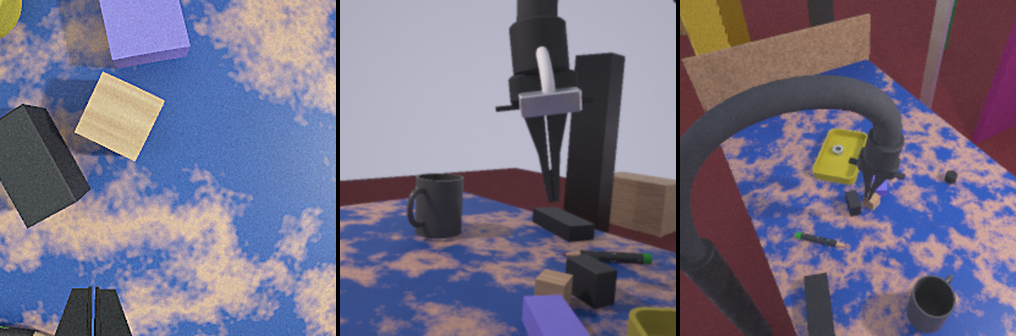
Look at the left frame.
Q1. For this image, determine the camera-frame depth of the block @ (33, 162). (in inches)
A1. 6.7

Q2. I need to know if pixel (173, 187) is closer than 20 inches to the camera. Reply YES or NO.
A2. YES.

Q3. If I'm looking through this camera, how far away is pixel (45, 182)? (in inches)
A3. 6.7

